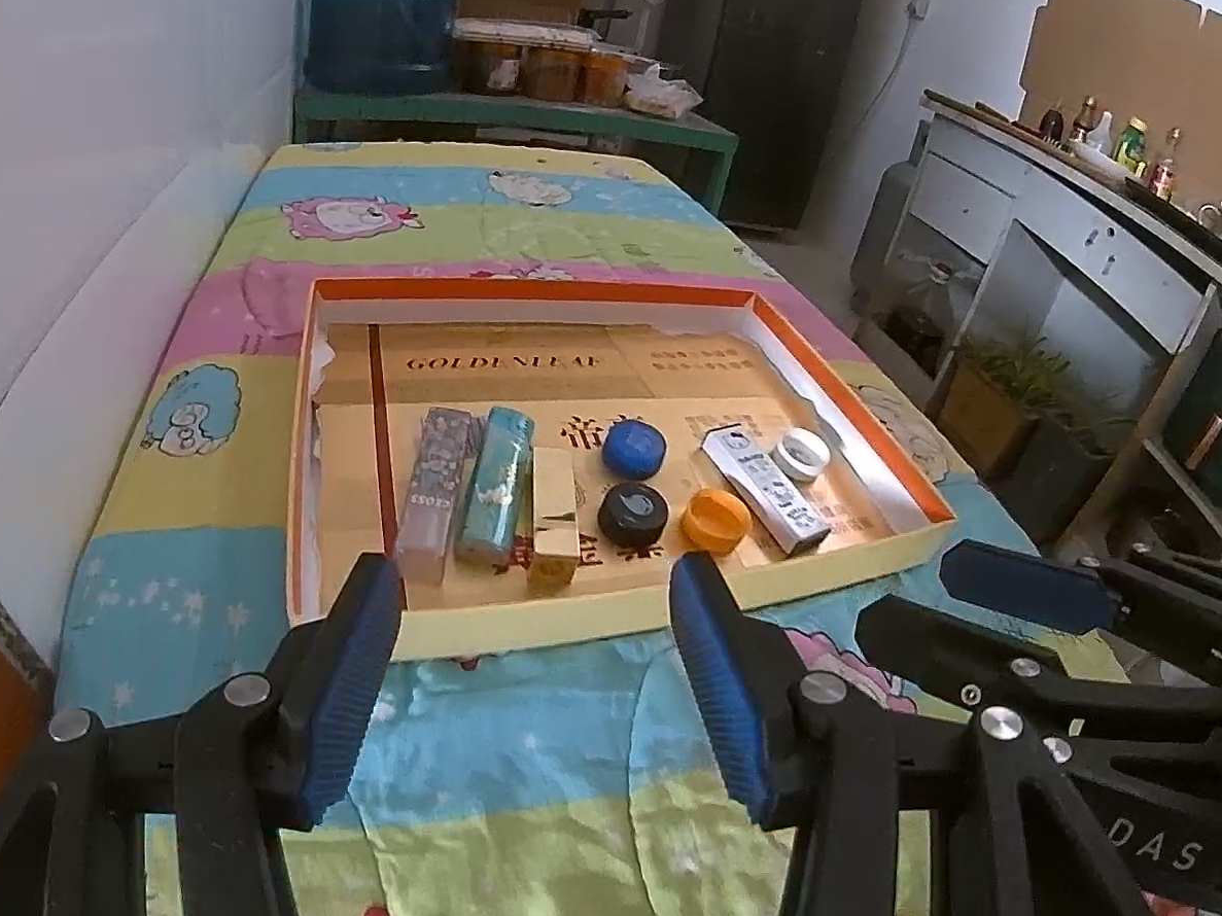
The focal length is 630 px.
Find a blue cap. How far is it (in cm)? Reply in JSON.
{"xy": [635, 448], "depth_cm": 29.2}
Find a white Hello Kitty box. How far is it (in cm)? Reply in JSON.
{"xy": [765, 488], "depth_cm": 28.8}
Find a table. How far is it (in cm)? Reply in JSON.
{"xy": [166, 579], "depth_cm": 20.8}
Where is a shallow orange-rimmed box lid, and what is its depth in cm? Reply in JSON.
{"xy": [527, 291], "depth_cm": 38.5}
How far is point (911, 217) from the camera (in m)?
1.366
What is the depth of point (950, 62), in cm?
157.7
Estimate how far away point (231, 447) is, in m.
0.273
